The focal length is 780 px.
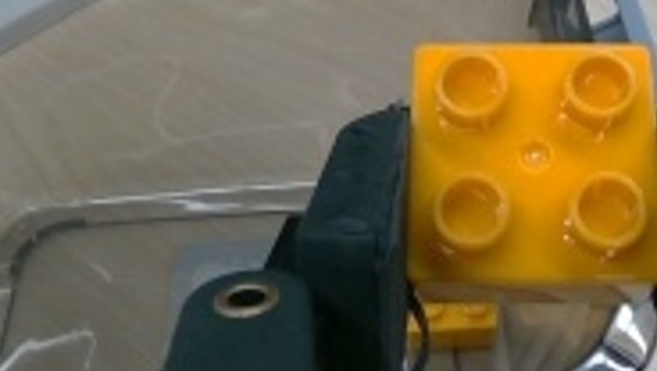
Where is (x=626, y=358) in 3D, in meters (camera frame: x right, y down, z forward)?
(0.060, 0.035, 0.151)

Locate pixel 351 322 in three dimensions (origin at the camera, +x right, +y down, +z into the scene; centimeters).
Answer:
(0.2, 1.2, 7.3)

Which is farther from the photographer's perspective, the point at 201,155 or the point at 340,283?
the point at 201,155

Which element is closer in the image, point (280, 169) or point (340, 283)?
point (340, 283)

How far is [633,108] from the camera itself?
9.3 cm

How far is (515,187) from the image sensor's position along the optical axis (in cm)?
9.4

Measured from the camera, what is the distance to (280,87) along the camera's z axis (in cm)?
29.5

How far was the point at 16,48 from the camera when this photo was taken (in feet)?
0.92

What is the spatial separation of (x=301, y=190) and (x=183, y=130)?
54 mm

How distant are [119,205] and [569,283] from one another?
272mm

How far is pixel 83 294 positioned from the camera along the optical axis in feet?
1.05

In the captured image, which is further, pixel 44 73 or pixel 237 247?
pixel 237 247

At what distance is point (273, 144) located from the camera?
0.32m

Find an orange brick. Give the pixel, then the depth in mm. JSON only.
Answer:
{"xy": [533, 162], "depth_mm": 94}

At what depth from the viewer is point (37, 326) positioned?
0.31 m

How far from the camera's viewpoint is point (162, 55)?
28.5 cm

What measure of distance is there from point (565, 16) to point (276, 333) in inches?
6.73
